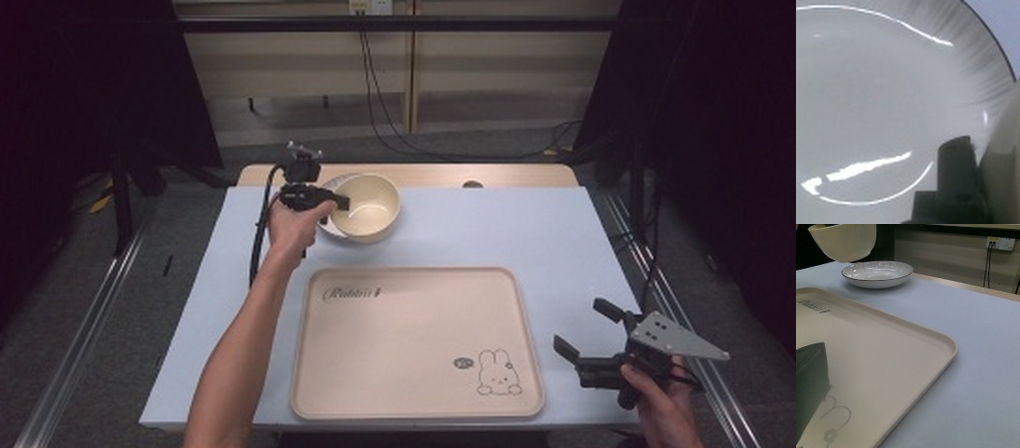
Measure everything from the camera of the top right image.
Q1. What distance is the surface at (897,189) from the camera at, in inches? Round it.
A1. about 8 inches

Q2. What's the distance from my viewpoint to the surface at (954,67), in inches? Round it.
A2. about 9 inches

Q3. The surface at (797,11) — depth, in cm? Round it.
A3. about 23 centimetres

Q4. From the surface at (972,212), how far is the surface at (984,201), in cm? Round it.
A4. about 1 centimetre

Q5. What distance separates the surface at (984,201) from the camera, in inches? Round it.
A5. about 3 inches

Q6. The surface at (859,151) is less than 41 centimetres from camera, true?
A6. yes

